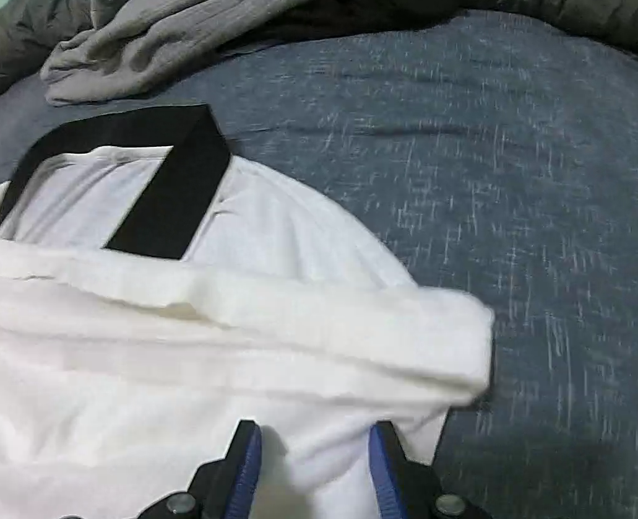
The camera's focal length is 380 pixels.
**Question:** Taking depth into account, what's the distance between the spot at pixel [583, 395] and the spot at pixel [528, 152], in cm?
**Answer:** 15.6 centimetres

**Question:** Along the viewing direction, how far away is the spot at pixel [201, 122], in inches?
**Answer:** 8.7 inches

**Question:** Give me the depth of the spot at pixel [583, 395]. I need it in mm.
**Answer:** 117 millimetres

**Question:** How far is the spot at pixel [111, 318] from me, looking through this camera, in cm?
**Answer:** 15.1 centimetres

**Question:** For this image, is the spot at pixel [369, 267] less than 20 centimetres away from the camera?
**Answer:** yes

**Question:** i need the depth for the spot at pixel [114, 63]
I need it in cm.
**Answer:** 36.1 centimetres

